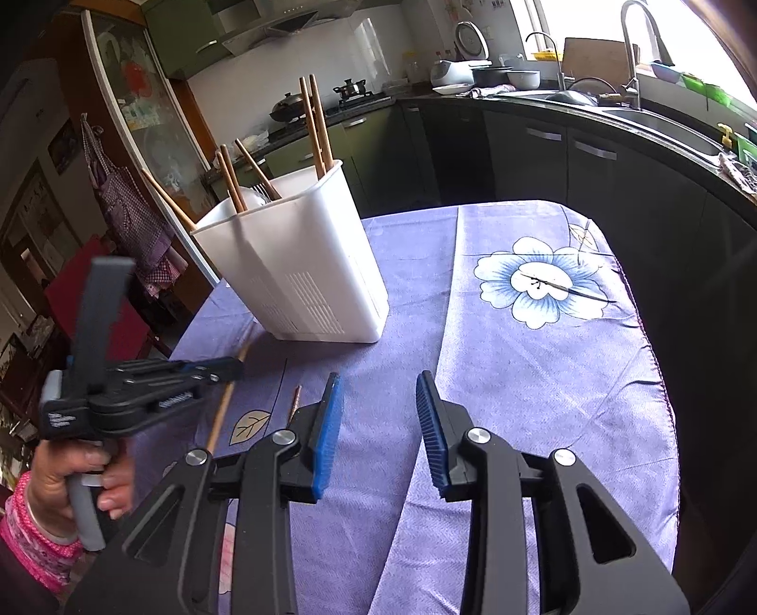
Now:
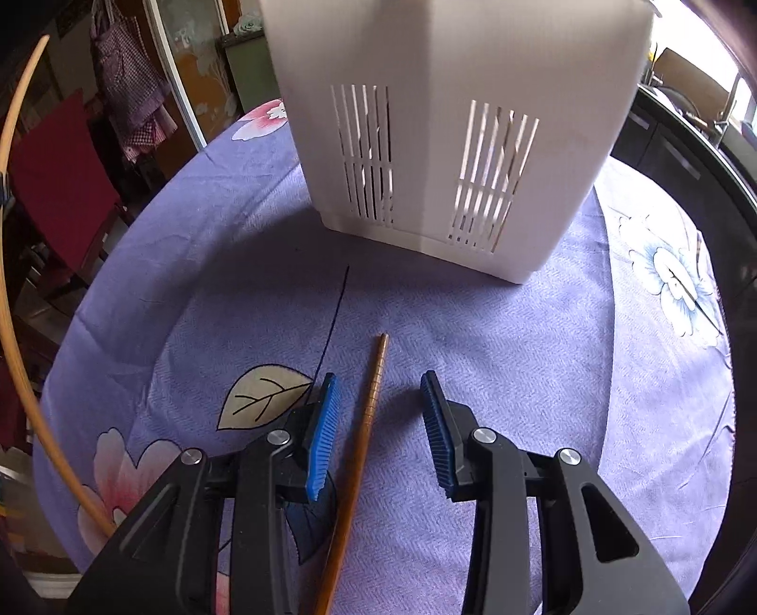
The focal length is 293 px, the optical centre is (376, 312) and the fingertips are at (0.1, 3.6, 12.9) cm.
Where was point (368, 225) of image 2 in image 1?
[293, 334]
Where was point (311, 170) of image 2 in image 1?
[257, 314]
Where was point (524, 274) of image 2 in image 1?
[371, 337]
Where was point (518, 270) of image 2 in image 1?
[365, 336]
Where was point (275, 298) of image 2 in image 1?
[254, 380]
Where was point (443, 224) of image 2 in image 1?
[316, 326]
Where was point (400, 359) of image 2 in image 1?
[308, 396]
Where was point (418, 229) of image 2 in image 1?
[310, 331]
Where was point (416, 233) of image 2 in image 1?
[311, 333]
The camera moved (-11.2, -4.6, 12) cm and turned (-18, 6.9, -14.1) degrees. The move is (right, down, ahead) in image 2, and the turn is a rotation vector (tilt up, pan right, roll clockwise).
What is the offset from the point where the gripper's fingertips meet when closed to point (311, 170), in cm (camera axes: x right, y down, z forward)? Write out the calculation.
Same point in image 1: (257, 314)
Lens distortion: too large to triangulate
Depth by eye ~ 13.5 cm
Right of the camera ~ -3.3 cm
Down from the camera ~ -7.3 cm
From the fingertips = (right, down, depth) - fingertips = (-3.3, -7.3, 13.5) - (0.1, 3.6, 12.9) = (-3.4, -10.9, 0.6) cm
Between the fingers? no
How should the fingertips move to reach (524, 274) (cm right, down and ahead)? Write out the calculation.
Same point in image 1: (371, 337)
Lens distortion: too large to triangulate
Depth by eye ~ 14.1 cm
Right of the camera ~ 7.9 cm
Down from the camera ~ -2.0 cm
From the fingertips = (right, down, depth) - fingertips = (7.9, -2.0, 14.1) - (0.1, 3.6, 12.9) = (7.8, -5.6, 1.2) cm
Between the fingers? no
